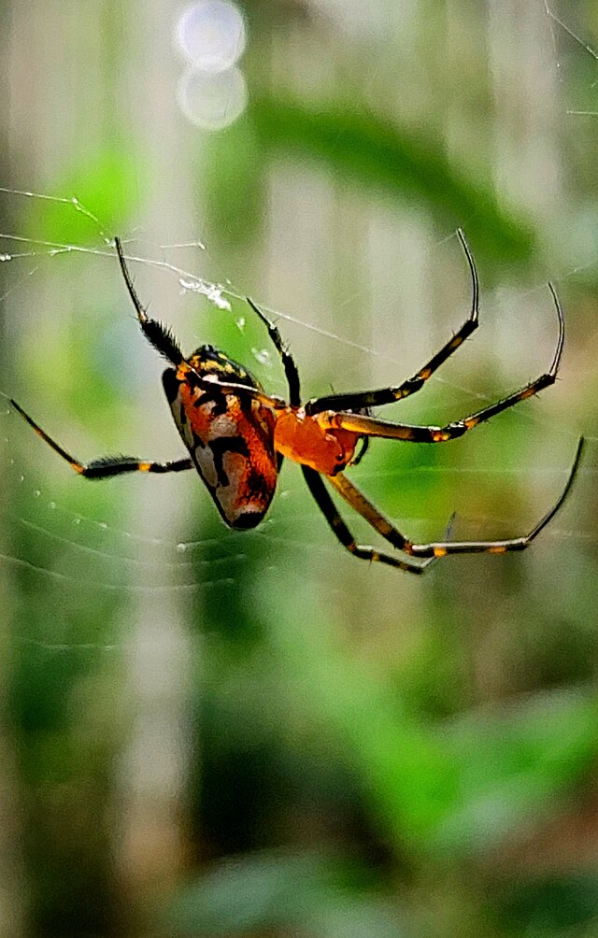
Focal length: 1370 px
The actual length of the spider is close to 29 millimeters.
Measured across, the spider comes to 18 millimeters.
